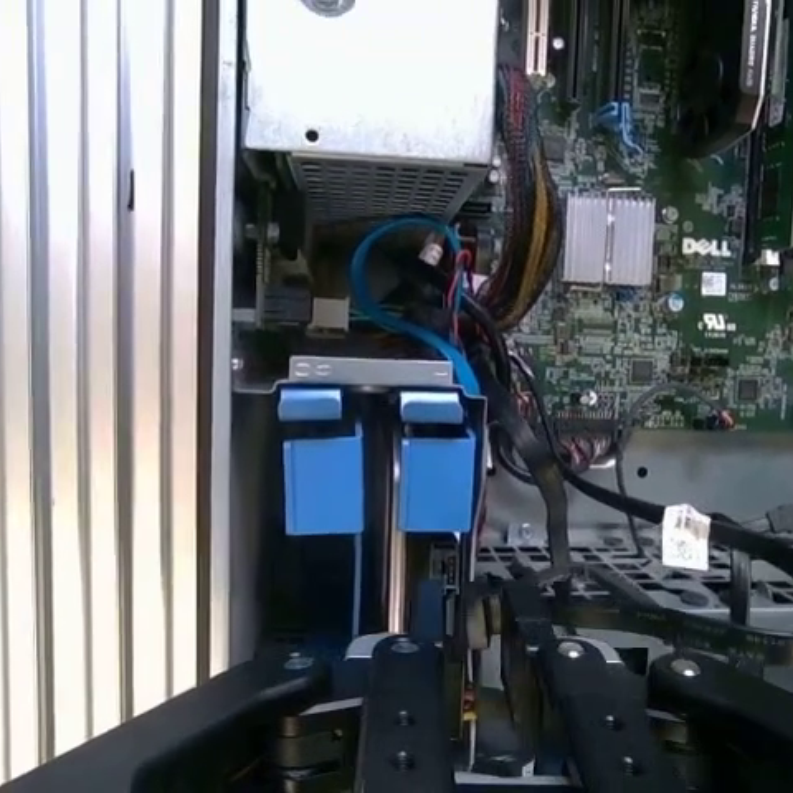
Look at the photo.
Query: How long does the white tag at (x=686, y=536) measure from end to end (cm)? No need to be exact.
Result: Around 2 centimeters, longest side.
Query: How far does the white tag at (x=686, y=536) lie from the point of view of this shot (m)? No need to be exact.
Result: 0.19 meters from the camera.
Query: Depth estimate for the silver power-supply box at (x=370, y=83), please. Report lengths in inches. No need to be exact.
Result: About 6 inches from the camera.
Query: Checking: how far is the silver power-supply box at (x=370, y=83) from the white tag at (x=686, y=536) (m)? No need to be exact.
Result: Around 0.15 meters, point to point.
